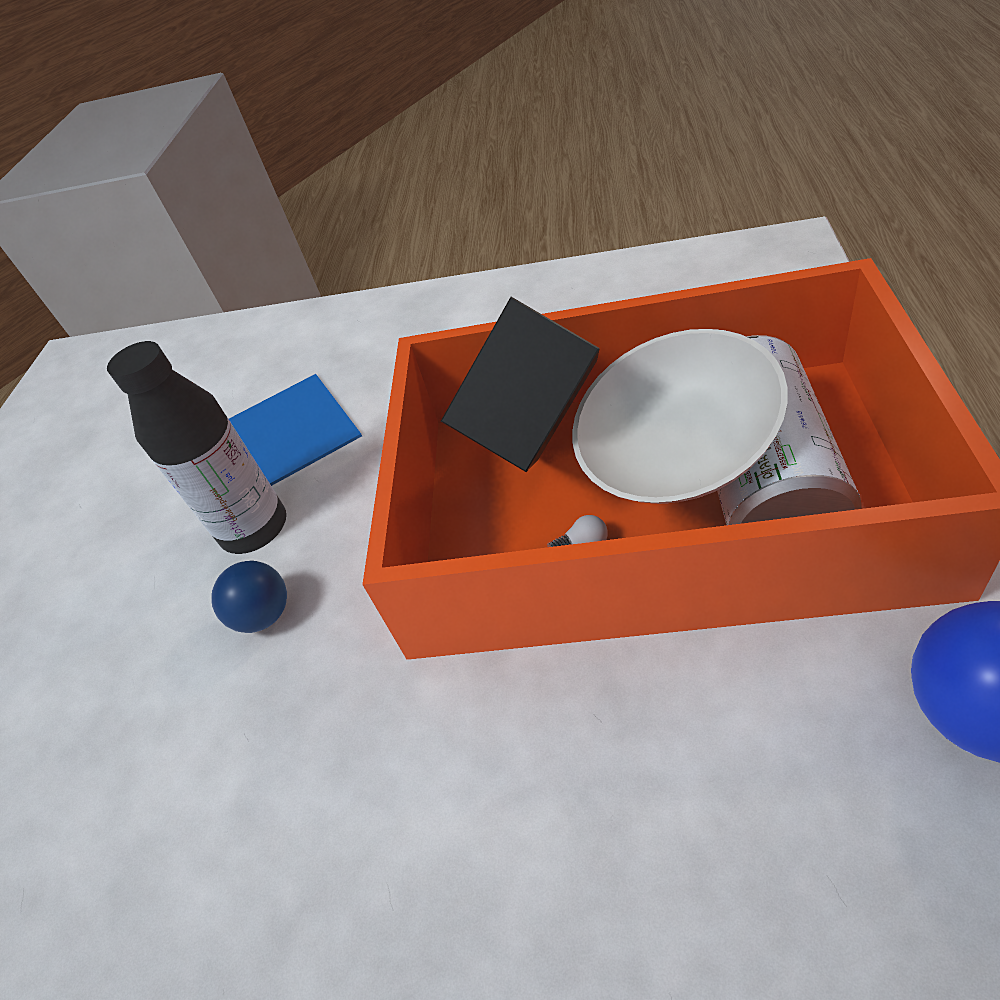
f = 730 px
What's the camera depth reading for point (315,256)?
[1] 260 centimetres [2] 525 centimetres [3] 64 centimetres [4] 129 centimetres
1
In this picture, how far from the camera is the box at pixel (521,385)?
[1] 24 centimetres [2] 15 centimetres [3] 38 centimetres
3
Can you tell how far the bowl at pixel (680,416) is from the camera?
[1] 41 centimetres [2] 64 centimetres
1
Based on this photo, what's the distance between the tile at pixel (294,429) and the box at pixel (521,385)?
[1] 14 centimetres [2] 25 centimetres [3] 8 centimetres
2
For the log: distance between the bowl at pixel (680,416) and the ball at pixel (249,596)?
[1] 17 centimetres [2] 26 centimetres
2
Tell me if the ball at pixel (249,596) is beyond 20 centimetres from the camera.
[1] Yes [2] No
1
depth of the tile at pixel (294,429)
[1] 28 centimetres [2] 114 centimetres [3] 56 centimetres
3
